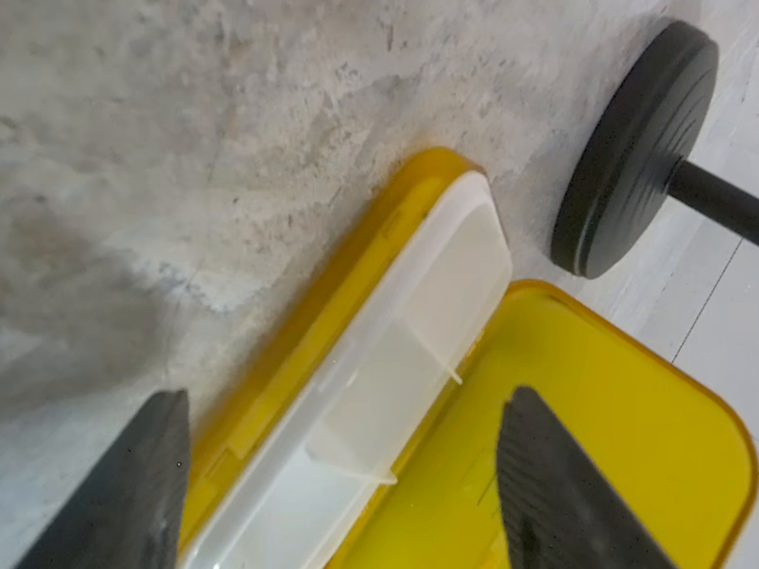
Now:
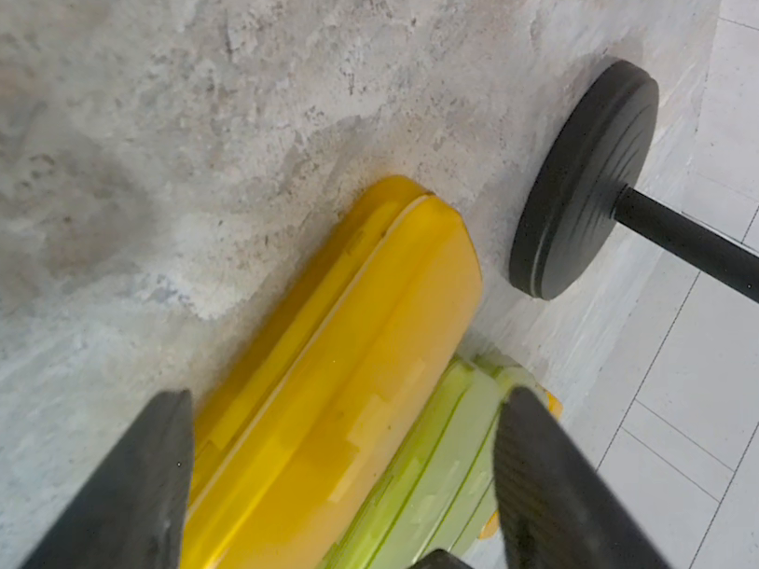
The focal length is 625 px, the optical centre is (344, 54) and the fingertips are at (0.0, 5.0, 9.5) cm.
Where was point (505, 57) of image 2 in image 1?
[561, 12]
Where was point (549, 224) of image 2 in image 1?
[598, 199]
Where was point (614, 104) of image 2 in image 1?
[672, 69]
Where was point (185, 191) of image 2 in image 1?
[190, 163]
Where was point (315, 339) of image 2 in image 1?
[348, 332]
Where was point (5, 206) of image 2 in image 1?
out of view
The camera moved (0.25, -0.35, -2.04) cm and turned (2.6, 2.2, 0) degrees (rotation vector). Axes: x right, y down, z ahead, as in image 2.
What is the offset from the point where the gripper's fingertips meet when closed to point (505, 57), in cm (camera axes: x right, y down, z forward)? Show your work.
Match in image 1: (561, 12)
Lens distortion: small
Corrected for the turn = (561, 12) rotated by (-2.6, -2.2, 0) degrees = (534, 41)
Shift in x = 534 − 505 = 29 px
Pixels from centre = 534 − 344 = 190 px
Depth = (focal length × move right − pixels from centre × move ahead) / shift = (625 × 0.25 − 190 × (-2.04)) / 29 = (156.25 − (-387.6)) / 29 = 543.85 / 29 = 18.8 cm
Right of the camera = (x − centre x) × depth / focal length = (505 − 344) × 18.8 / 625 = 4.8 cm
Down from the camera = (y − centre y) × depth / focal length = (57 − 54) × 18.8 / 625 = 0.1 cm
Offset = (right, down, depth) − fingertips = (4.8, 0.1, 18.8) − (0.0, 5.0, 9.5) = (4.8, -4.9, 9.3) cm
Is that point where the fingertips would close? no
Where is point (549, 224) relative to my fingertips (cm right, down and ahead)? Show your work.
Match in image 1: (598, 199)
Lens distortion: small
Corrected for the turn = (598, 199) rotated by (-2.6, -2.2, 0) degrees = (573, 227)
Shift in x = 573 − 549 = 24 px
Pixels from centre = 573 − 344 = 229 px
Depth = (focal length × move right − pixels from centre × move ahead) / shift = (625 × 0.25 − 229 × (-2.04)) / 24 = (156.25 − (-467.16)) / 24 = 623.41 / 24 = 26.0 cm
Right of the camera ≈ 8.5 cm
Down from the camera ≈ 6.6 cm
Offset = (right, down, depth) − fingertips = (8.5, 6.6, 26.0) − (0.0, 5.0, 9.5) = (8.5, 1.6, 16.5) cm
Is that point where the fingertips would close? no
